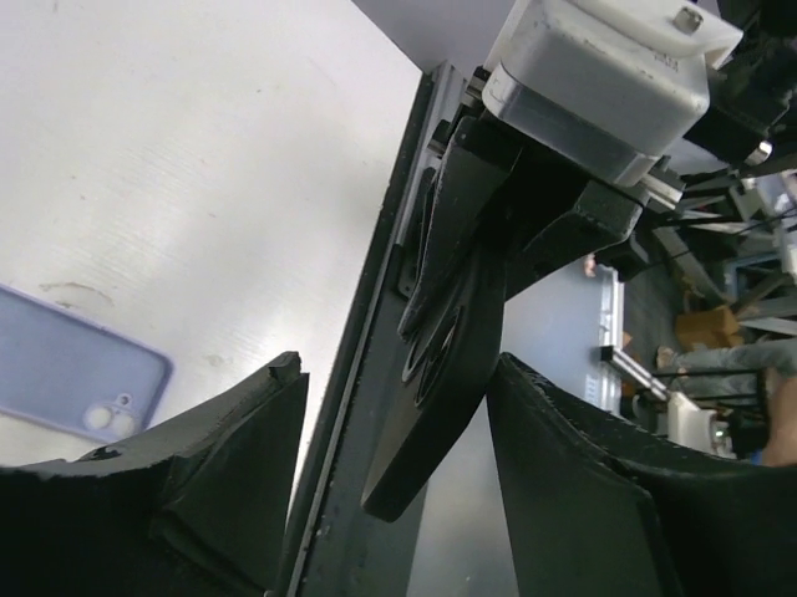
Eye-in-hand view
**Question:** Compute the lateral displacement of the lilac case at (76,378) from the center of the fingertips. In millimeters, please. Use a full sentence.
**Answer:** The left/right displacement of the lilac case at (76,378) relative to the tool tip is 231 millimeters to the left.

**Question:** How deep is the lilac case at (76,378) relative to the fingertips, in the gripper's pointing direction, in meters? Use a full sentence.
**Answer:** The gripper's remaining advance to be level with the lilac case at (76,378) is 0.094 meters.

